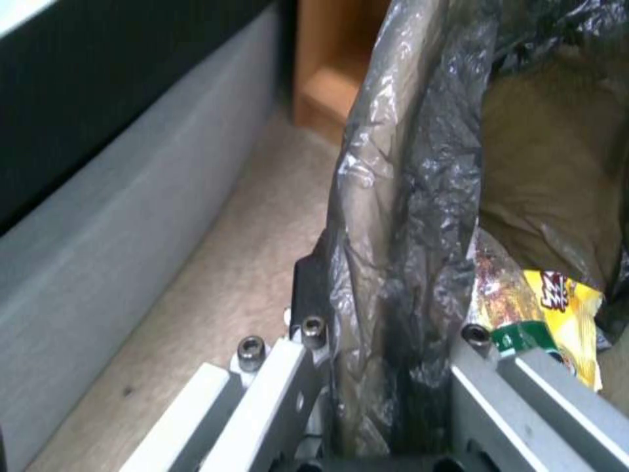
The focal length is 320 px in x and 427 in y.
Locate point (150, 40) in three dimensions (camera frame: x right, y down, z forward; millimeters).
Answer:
(-141, -127, 273)

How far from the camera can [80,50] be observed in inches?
8.58

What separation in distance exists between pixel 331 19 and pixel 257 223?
0.996 ft

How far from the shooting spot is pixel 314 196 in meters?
0.539

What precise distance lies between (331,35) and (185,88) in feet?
1.071

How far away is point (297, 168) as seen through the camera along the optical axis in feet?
1.833

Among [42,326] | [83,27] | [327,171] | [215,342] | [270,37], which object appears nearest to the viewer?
[83,27]

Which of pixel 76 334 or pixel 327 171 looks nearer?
pixel 76 334

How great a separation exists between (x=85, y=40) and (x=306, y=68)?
0.393m

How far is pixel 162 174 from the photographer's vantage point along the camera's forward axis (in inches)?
13.86

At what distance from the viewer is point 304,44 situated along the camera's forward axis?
1.764 feet

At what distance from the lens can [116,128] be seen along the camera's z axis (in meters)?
0.271

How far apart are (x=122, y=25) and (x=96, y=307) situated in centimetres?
21.0

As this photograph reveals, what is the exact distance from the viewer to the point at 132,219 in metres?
0.331

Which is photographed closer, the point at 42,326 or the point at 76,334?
the point at 42,326

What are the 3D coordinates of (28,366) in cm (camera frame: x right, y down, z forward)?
(-24.8, 8.4, 27.5)

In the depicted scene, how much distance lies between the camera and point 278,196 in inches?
20.70

